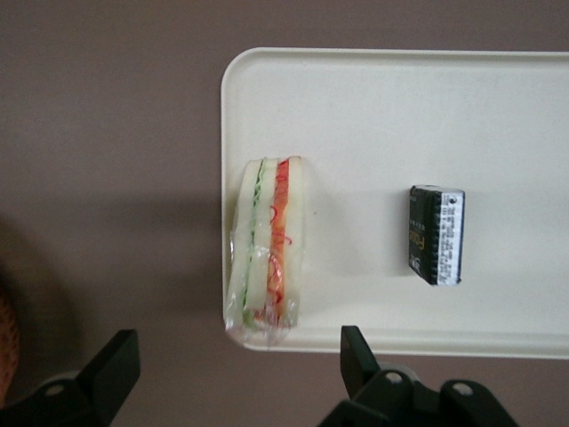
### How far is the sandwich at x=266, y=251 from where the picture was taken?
~0.244m.

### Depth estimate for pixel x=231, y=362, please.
~0.338m.

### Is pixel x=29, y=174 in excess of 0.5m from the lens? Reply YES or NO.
NO.

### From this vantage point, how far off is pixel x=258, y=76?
~0.293m.

